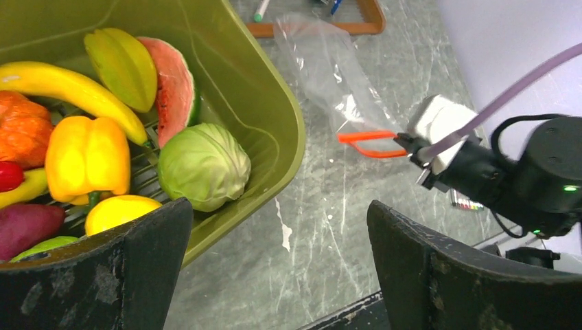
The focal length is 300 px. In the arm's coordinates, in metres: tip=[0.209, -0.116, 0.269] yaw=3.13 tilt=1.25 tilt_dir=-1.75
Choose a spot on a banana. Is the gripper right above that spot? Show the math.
Banana: pixel (68, 86)
Going straight down, the gripper lands at: (226, 223)
Offset right in the image ≈ -0.150 m
Offset up in the image ≈ 0.140 m
Image right, in the arm's axes = (cos(yaw), sin(yaw)) = (cos(3.13), sin(3.13)) = (-1.000, 0.012)
Image up, in the arm's axes = (-sin(yaw), cos(yaw)) = (-0.012, -1.000)
Move = offset right · image right + offset up · image up = -0.150 · (-1.000, 0.012) + 0.140 · (-0.012, -1.000) = (0.148, -0.142) m
New position = tip + move = (0.209, -0.116) + (0.148, -0.142) = (0.357, -0.258) m
Distance to move = √(0.148² + (-0.142)²) = 0.205 m
Lined up (within 0.02 m)? 0.205 ≥ 0.02, so no
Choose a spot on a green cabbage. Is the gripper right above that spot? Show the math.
Green cabbage: pixel (204, 165)
Going straight down, the gripper lands at: (226, 223)
Offset right in the image ≈ -0.013 m
Offset up in the image ≈ 0.063 m
Image right, in the arm's axes = (cos(yaw), sin(yaw)) = (cos(3.13), sin(3.13)) = (-1.000, 0.012)
Image up, in the arm's axes = (-sin(yaw), cos(yaw)) = (-0.012, -1.000)
Move = offset right · image right + offset up · image up = -0.013 · (-1.000, 0.012) + 0.063 · (-0.012, -1.000) = (0.012, -0.063) m
New position = tip + move = (0.209, -0.116) + (0.012, -0.063) = (0.221, -0.179) m
Distance to move = √(0.012² + (-0.063)²) = 0.064 m
Lined up (within 0.02 m)? 0.064 ≥ 0.02, so no
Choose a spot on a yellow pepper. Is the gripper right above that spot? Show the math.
Yellow pepper: pixel (86, 155)
Going straight down, the gripper lands at: (226, 223)
Offset right in the image ≈ -0.116 m
Offset up in the image ≈ 0.062 m
Image right, in the arm's axes = (cos(yaw), sin(yaw)) = (cos(3.13), sin(3.13)) = (-1.000, 0.012)
Image up, in the arm's axes = (-sin(yaw), cos(yaw)) = (-0.012, -1.000)
Move = offset right · image right + offset up · image up = -0.116 · (-1.000, 0.012) + 0.062 · (-0.012, -1.000) = (0.115, -0.063) m
New position = tip + move = (0.209, -0.116) + (0.115, -0.063) = (0.324, -0.179) m
Distance to move = √(0.115² + (-0.063)²) = 0.131 m
Lined up (within 0.02 m)? 0.131 ≥ 0.02, so no
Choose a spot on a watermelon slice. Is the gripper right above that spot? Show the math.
Watermelon slice: pixel (175, 82)
Going straight down, the gripper lands at: (226, 223)
Offset right in the image ≈ -0.050 m
Offset up in the image ≈ 0.177 m
Image right, in the arm's axes = (cos(yaw), sin(yaw)) = (cos(3.13), sin(3.13)) = (-1.000, 0.012)
Image up, in the arm's axes = (-sin(yaw), cos(yaw)) = (-0.012, -1.000)
Move = offset right · image right + offset up · image up = -0.050 · (-1.000, 0.012) + 0.177 · (-0.012, -1.000) = (0.048, -0.178) m
New position = tip + move = (0.209, -0.116) + (0.048, -0.178) = (0.257, -0.294) m
Distance to move = √(0.048² + (-0.178)²) = 0.184 m
Lined up (within 0.02 m)? 0.184 ≥ 0.02, so no
